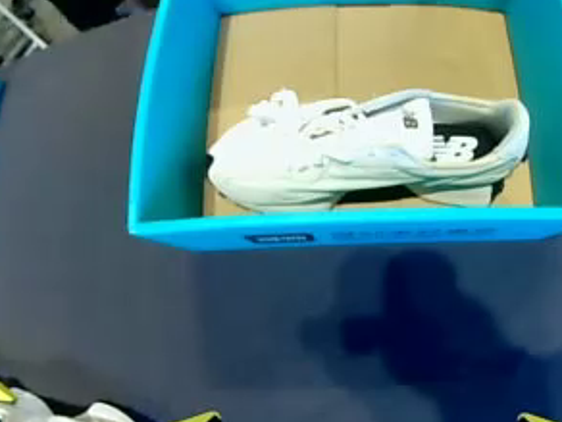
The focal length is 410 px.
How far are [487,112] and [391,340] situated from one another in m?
0.24

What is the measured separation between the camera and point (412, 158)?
29.2 centimetres

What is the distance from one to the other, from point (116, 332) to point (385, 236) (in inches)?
12.65

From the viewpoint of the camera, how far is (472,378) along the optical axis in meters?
0.35

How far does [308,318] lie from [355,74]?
0.27 m

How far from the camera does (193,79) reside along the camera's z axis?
0.41m

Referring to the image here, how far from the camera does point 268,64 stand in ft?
1.49

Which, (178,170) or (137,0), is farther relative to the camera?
(137,0)

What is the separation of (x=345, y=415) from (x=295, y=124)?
28.4 centimetres

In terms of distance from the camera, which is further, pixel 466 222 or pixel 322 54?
pixel 322 54

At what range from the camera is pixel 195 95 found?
0.41 m

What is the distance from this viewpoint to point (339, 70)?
0.44 metres

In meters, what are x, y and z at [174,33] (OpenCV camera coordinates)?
(-0.108, -0.170, 0.355)

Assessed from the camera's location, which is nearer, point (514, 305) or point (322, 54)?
point (514, 305)

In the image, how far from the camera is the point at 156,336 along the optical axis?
0.42 metres

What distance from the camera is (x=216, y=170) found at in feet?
1.23

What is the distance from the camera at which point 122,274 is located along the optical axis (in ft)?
1.45

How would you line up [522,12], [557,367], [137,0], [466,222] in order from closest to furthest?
[466,222] < [557,367] < [522,12] < [137,0]

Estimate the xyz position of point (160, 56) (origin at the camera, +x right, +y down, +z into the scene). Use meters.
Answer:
(-0.111, -0.137, 0.332)

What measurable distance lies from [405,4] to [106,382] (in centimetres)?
57.4

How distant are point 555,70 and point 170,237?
378 mm

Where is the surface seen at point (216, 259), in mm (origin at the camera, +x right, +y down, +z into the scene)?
(-69, 49, 424)

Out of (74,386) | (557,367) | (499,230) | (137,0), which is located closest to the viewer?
(499,230)
